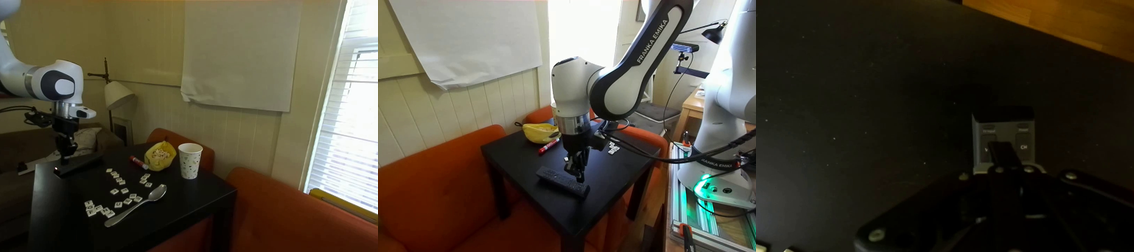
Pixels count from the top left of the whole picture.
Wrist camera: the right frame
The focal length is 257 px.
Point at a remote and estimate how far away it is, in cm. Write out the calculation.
Pixel: (1007, 130)
Edge pixels: (972, 140), (1034, 138)
Size in pixels = sqrt((1034 - 972)**2 + (140 - 138)**2) = 62 px
Actual size ~ 4.7 cm
Distance = focal length * actual size / size in pixels = 257 * 4.7 / 62 = 19.5 cm
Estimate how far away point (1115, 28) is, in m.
1.290
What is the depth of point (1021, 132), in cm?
19.5
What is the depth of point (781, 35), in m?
0.186
